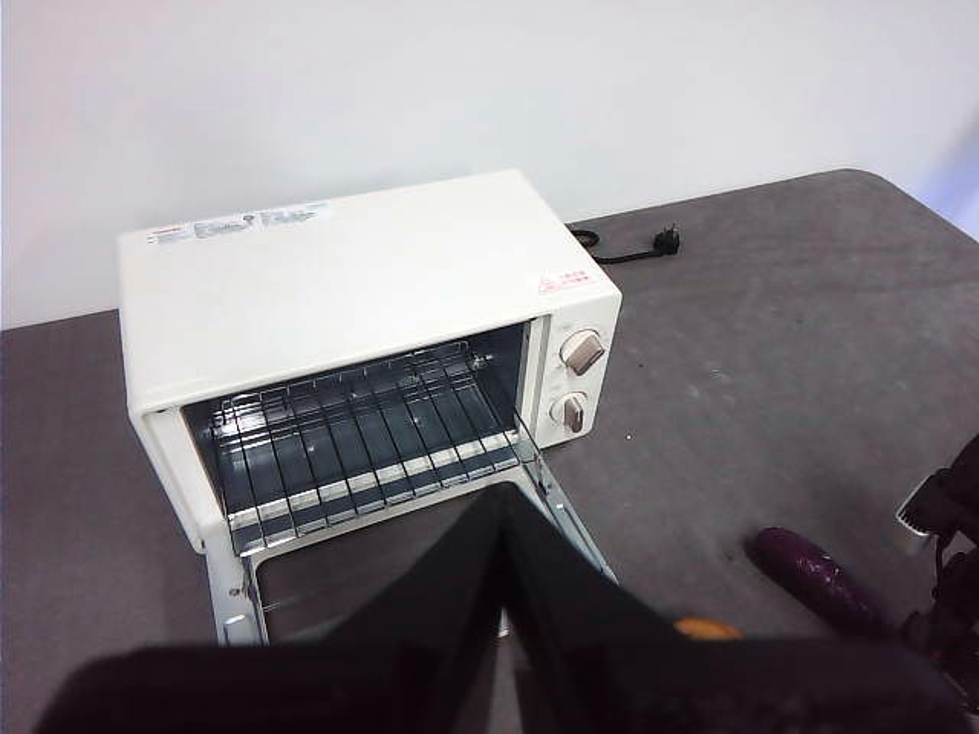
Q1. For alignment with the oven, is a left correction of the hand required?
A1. yes

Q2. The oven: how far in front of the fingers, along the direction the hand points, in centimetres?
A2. 34.4

